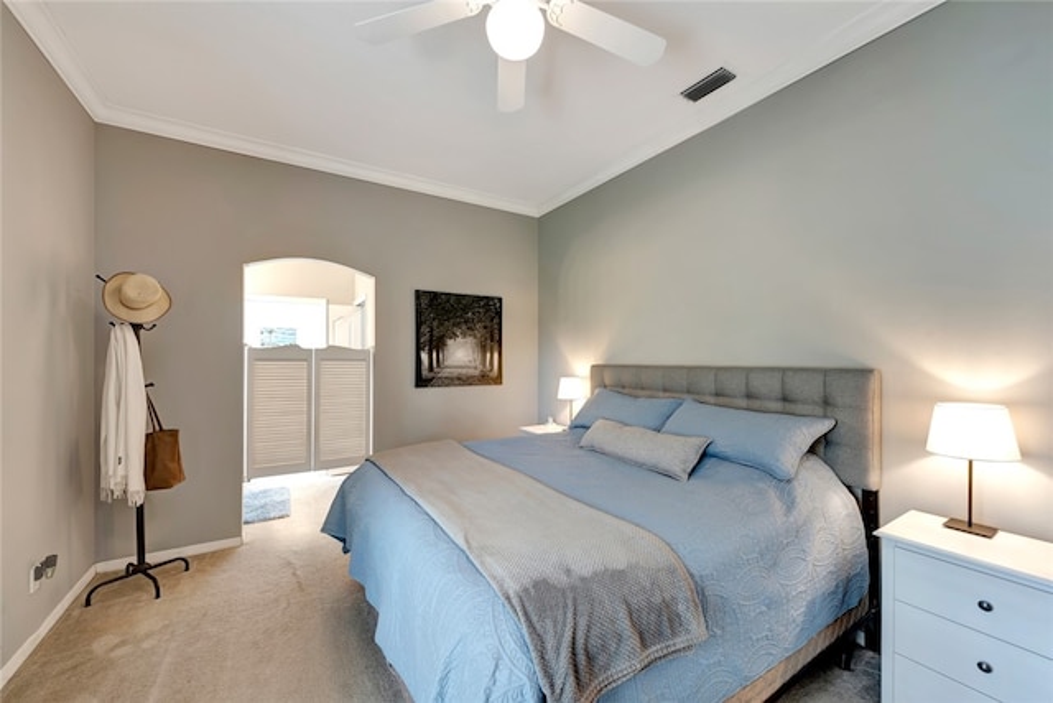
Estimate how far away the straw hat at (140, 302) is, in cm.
237.1
